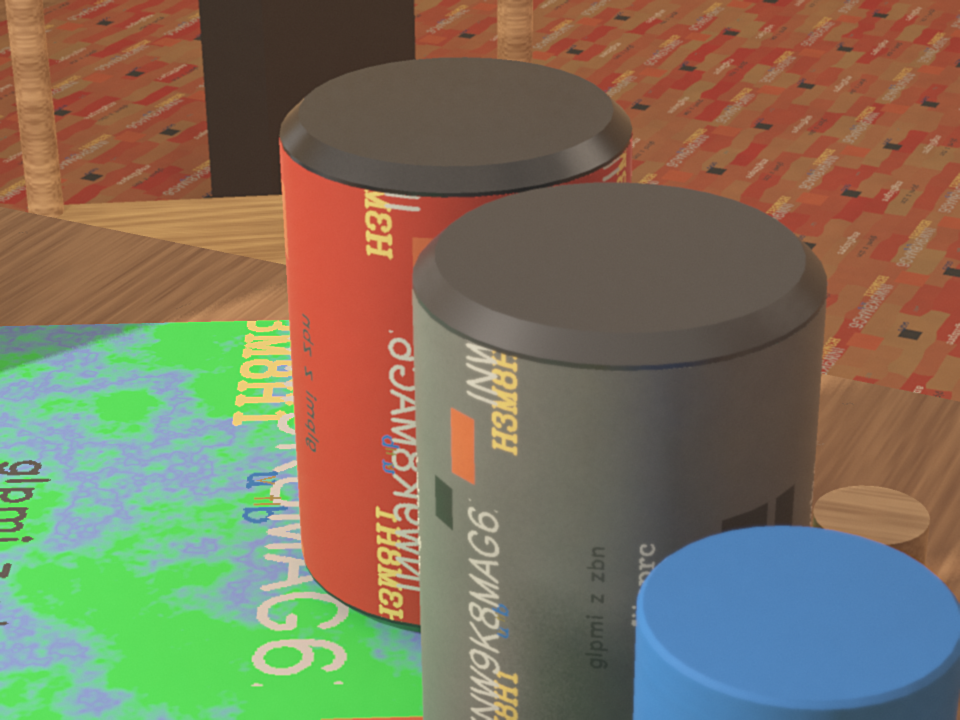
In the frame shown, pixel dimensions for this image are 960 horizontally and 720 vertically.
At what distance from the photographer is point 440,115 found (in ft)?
1.462

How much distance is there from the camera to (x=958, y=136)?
3.146m

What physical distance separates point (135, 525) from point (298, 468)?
5.5 cm

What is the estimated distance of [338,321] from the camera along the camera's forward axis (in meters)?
0.441

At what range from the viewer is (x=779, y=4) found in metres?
3.723

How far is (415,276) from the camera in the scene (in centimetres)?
38.2

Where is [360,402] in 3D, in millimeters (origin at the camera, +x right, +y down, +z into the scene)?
(-25, 9, 446)

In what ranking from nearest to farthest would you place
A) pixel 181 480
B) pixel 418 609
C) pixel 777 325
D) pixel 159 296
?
1. pixel 777 325
2. pixel 418 609
3. pixel 181 480
4. pixel 159 296

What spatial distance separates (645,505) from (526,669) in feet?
0.136

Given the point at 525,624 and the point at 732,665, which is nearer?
the point at 732,665

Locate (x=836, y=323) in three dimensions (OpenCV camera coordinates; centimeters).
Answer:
(43.0, -4.4, 258.8)

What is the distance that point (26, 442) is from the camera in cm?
55.0

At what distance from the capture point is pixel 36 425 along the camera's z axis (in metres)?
0.558

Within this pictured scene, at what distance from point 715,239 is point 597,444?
51 millimetres

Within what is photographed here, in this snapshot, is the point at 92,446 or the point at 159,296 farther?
the point at 159,296

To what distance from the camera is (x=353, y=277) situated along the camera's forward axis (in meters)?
0.433

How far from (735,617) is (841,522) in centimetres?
14.3

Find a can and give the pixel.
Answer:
(596, 427)
